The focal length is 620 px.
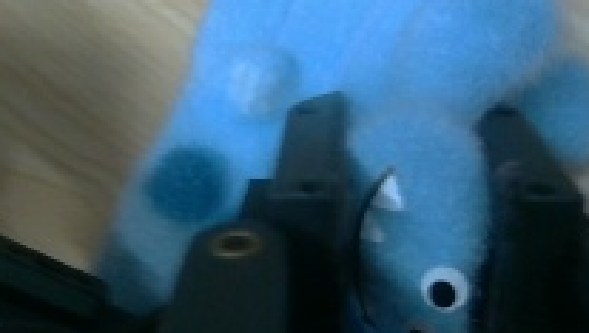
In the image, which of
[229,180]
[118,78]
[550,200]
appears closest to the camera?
[550,200]

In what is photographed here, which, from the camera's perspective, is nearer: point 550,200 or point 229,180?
point 550,200

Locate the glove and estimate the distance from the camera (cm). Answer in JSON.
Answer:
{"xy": [405, 24], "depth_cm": 8.8}

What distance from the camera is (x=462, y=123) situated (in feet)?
0.26

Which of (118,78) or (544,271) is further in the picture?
(118,78)

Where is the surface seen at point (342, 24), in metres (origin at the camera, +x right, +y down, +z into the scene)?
(0.008, -0.023, 0.097)

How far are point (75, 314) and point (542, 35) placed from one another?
0.07 metres

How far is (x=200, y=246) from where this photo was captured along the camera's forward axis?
0.234 ft

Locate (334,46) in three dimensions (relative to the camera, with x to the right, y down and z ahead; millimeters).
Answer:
(6, -19, 97)

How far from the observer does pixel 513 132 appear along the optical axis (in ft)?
0.27

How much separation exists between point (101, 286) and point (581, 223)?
0.07m

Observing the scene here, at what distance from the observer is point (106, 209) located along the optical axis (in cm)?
13.2

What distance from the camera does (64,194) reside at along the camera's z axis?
5.38 inches

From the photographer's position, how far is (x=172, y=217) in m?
0.10

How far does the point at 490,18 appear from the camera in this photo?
0.265ft

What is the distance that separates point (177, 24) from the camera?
144 mm

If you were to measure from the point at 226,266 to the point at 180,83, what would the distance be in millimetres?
78
